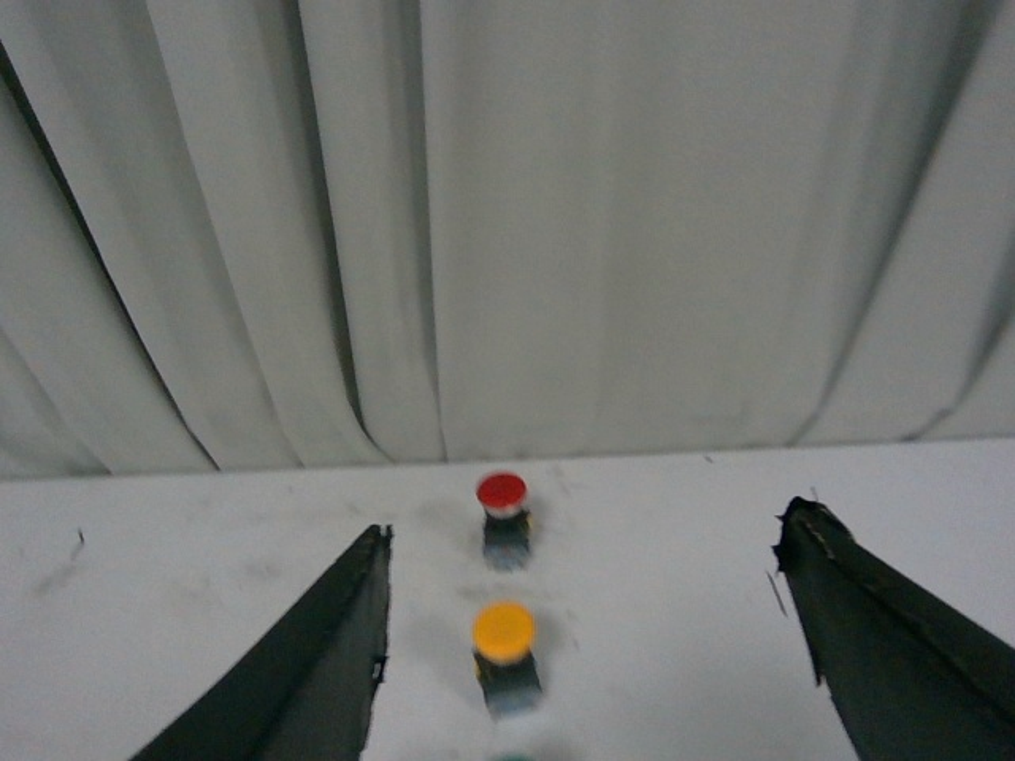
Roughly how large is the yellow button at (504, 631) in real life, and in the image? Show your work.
Actual size ≈ 3.6 cm
Opposite edges: (504, 601), (504, 663)
Size in pixels = 663 - 601 = 62 px
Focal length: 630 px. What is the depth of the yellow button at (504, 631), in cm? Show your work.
Depth = focal length * actual size / size in pixels = 630 * 3.6 / 62 = 36.6 cm
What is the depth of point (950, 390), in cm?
53.9
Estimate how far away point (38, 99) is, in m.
0.379
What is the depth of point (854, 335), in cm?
50.2
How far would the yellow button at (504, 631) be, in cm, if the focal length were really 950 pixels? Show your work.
Depth = focal length * actual size / size in pixels = 950 * 3.6 / 62 = 55.2 cm
